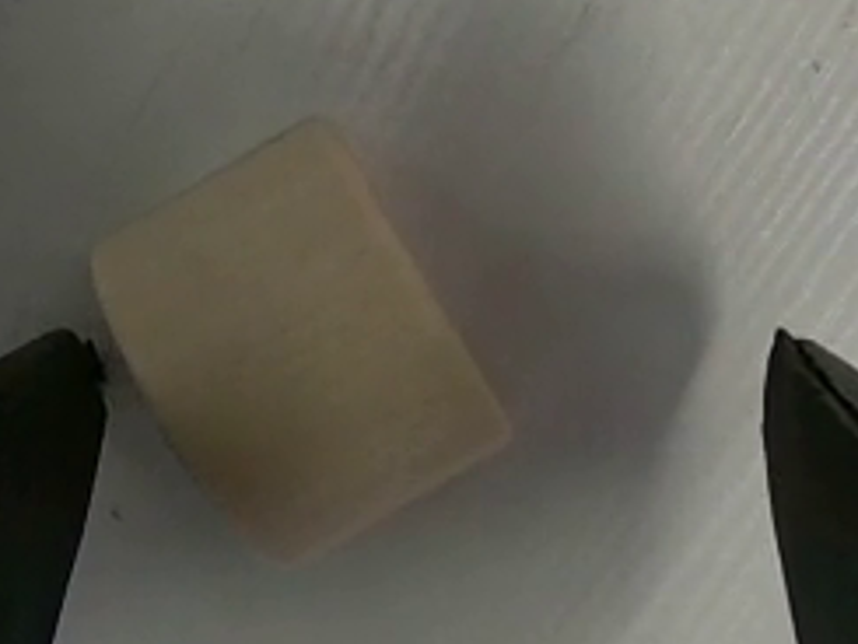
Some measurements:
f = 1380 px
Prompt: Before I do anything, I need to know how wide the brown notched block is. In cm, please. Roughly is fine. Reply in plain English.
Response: roughly 3 cm

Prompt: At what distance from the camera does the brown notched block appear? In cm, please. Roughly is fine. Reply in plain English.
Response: It's roughly 13 cm from the lens.

